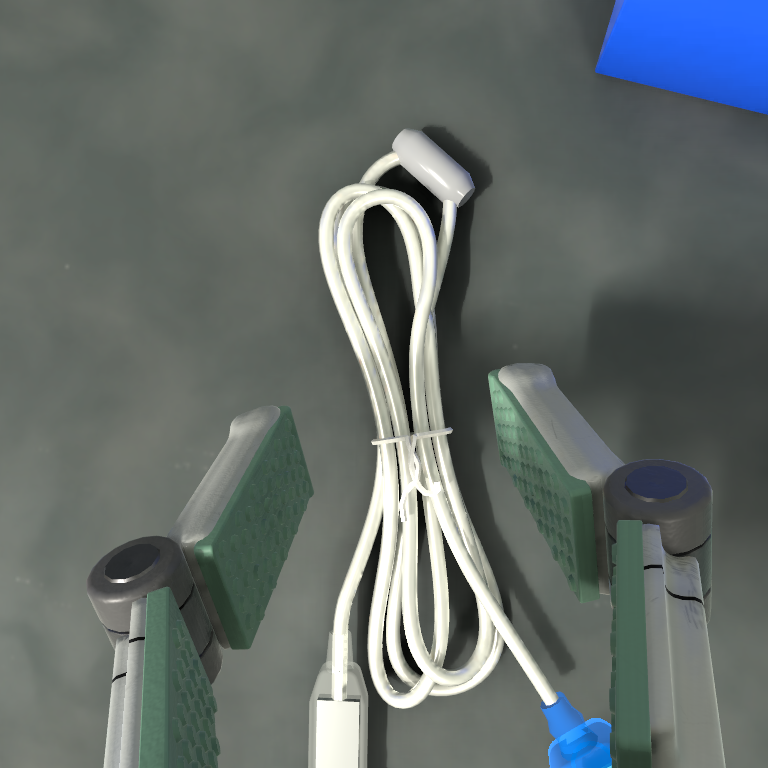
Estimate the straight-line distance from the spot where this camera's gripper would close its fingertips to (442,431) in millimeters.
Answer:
38

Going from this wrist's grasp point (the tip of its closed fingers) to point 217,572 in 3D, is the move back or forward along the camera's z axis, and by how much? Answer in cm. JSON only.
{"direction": "back", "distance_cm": 3.6}

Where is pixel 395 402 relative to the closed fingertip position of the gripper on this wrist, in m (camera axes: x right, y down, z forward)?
(0.000, -0.011, 0.038)

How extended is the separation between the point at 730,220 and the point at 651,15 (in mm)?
62

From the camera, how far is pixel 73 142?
22.2 centimetres

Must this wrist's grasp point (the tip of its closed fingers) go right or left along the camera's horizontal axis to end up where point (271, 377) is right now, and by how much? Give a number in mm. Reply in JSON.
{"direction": "left", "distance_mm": 37}

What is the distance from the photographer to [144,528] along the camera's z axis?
0.215 metres

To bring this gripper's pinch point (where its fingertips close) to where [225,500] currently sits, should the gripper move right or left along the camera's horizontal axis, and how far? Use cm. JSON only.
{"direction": "left", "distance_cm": 3.2}

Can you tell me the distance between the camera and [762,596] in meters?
0.197

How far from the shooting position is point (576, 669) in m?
0.201

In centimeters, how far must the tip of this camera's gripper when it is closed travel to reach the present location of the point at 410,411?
5.2

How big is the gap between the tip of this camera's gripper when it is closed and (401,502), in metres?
0.035

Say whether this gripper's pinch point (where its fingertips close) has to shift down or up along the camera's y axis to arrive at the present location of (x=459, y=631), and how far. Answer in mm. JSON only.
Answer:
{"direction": "down", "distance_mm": 55}

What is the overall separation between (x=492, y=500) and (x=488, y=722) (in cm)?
6.3

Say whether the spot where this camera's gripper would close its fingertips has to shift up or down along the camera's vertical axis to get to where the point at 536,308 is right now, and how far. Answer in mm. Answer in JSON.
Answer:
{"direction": "up", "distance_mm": 37}

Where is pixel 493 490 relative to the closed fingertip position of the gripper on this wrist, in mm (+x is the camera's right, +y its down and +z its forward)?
(28, 15, 48)

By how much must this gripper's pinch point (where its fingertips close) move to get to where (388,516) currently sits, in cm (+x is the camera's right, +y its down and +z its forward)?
(-0.2, 2.1, 3.9)

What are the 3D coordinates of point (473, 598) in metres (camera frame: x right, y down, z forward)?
(0.026, 0.061, 0.205)

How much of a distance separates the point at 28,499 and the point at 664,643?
0.639 ft

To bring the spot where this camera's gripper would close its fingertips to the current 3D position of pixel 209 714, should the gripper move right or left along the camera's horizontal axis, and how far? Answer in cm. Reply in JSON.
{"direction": "left", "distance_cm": 3.0}
